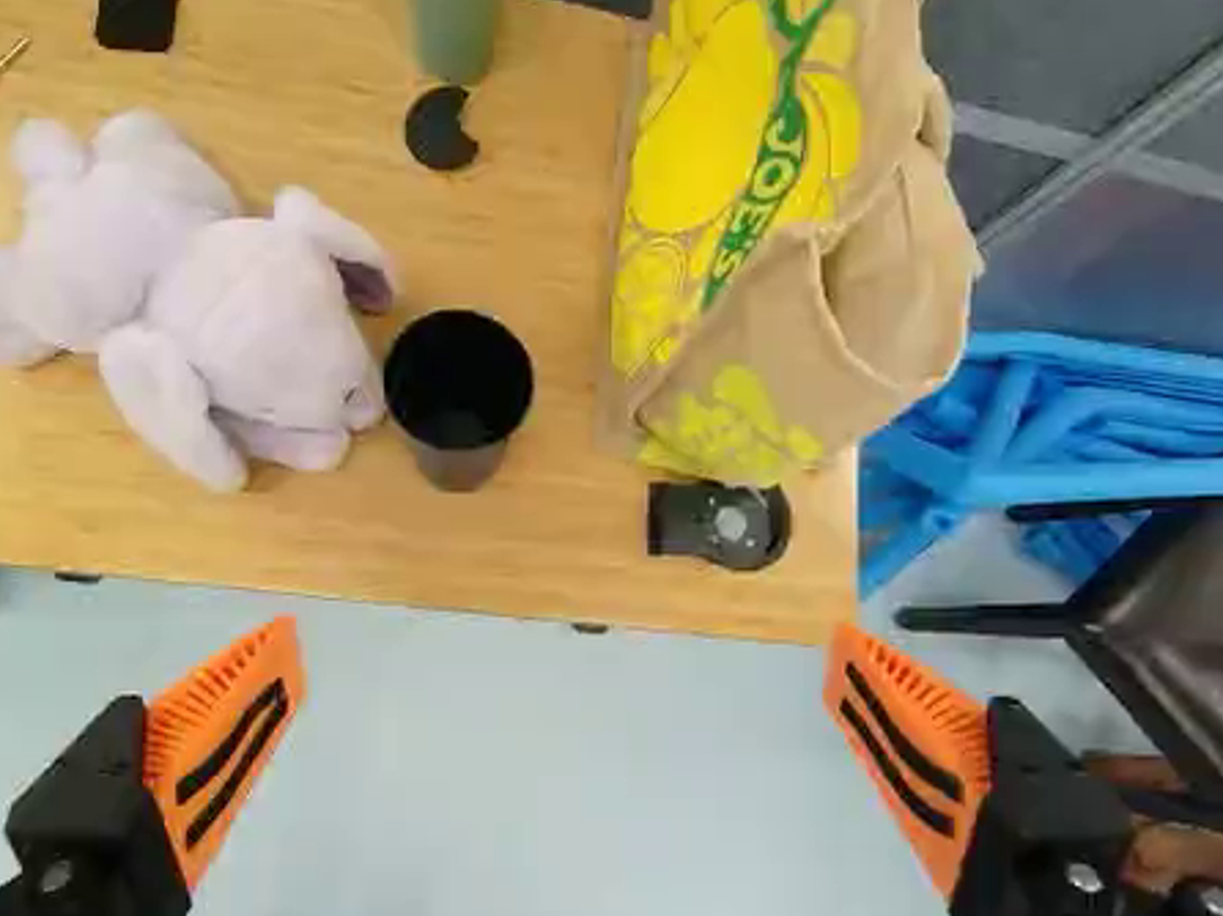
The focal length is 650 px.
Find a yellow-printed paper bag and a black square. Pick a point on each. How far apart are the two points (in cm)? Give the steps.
Yellow-printed paper bag: pixel (774, 141), depth ≈ 40.8 cm
Black square: pixel (135, 12), depth ≈ 56.0 cm
Offset in the image plane ≈ 54.3 cm
Depth offset = 56.0 − 40.8 = 15.2 cm
Straight-line distance = √(offset in the image plane² + depth offset²) = √(54.3² + 15.2²) = 56.4 cm
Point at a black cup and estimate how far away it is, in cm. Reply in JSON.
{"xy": [456, 385], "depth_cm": 48.7}
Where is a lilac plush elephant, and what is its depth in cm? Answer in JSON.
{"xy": [207, 308], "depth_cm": 36.2}
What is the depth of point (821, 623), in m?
0.565
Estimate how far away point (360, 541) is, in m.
0.514
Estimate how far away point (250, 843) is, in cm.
106.3
